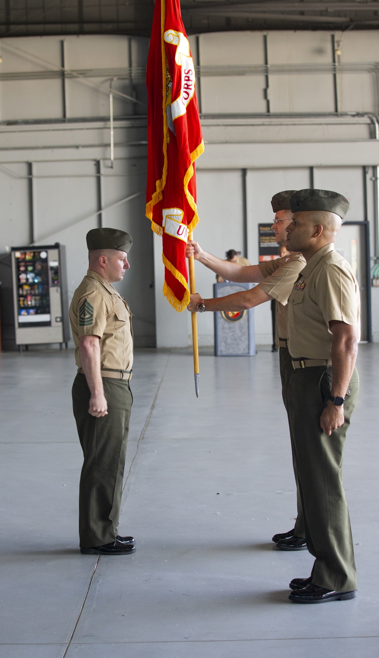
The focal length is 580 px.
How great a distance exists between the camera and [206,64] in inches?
495

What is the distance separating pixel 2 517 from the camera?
343 cm

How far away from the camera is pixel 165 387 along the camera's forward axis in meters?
7.76

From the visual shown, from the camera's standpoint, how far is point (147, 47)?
1266 cm

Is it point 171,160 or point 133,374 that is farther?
point 133,374

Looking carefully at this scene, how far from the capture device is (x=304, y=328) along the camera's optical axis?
8.24ft

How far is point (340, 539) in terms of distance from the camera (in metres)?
2.43

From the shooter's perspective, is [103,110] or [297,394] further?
[103,110]

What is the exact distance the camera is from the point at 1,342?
13156 millimetres

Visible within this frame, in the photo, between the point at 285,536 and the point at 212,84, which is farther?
the point at 212,84

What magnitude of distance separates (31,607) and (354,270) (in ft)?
36.8

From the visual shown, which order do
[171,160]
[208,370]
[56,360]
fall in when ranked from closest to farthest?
[171,160]
[208,370]
[56,360]

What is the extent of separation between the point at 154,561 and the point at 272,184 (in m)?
11.0

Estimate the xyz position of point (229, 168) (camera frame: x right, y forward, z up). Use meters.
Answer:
(0.87, 12.63, 3.47)

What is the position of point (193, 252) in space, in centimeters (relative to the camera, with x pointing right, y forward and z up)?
(3, 372, 49)

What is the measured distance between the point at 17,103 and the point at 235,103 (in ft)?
15.6

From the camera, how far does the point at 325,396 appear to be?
95.4 inches

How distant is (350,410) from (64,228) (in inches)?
441

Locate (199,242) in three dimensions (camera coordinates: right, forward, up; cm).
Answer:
(22, 1295, 193)

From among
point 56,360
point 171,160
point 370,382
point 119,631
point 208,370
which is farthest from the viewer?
point 56,360

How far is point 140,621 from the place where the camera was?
7.43 feet

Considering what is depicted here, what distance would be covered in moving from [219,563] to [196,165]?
35.2 ft

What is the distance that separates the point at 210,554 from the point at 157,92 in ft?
9.44
